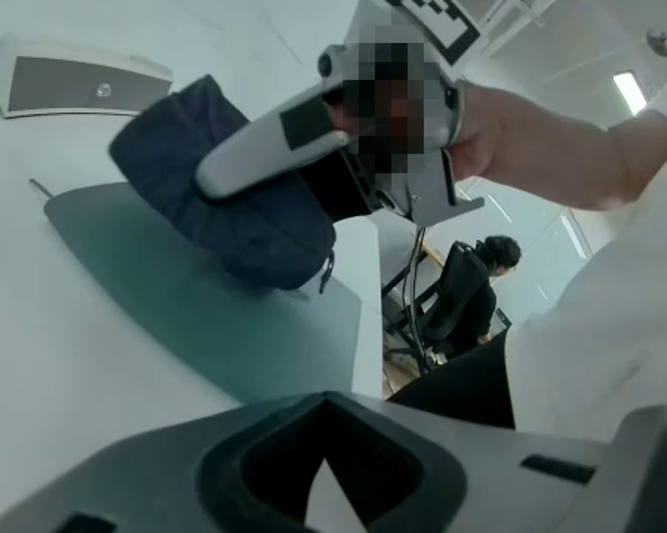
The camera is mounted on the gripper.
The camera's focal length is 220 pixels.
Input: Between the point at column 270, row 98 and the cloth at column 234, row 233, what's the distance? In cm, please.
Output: 80 cm or so.
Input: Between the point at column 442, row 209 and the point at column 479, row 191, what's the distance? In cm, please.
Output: 255 cm or so.
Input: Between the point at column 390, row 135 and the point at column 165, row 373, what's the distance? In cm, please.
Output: 17 cm or so.
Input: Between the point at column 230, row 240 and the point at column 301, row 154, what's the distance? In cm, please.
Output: 6 cm or so.
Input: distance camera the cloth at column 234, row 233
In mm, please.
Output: It's 123 mm away.
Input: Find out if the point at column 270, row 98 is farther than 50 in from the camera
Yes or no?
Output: no
